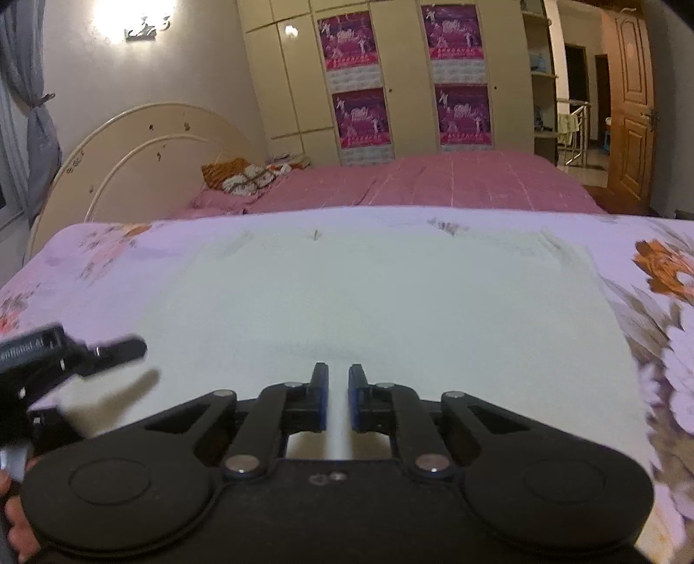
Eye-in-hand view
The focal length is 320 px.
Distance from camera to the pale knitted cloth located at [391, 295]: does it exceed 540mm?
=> no
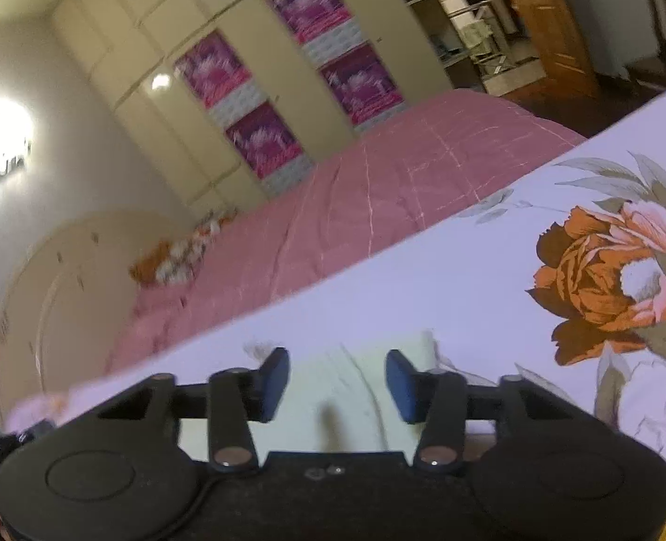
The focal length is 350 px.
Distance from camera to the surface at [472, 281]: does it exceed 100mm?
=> yes
